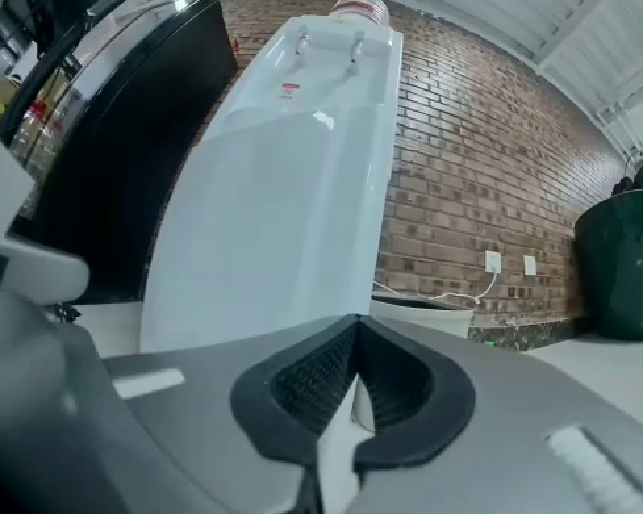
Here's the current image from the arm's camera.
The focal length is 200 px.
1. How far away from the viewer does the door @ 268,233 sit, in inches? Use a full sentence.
The camera sees the door @ 268,233 at a depth of 10.0 in.
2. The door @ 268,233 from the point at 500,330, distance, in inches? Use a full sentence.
Taking depth into account, the door @ 268,233 and the point at 500,330 are 35.1 in apart.
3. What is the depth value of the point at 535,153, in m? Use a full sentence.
The distance from the camera to the point at 535,153 is 0.632 m.
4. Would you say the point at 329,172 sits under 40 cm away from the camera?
Yes
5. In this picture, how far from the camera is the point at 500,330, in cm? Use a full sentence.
Seen from the camera, the point at 500,330 lies at a depth of 58.6 cm.
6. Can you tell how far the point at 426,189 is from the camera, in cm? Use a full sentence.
The estimated depth of the point at 426,189 from the camera is 63.7 cm.
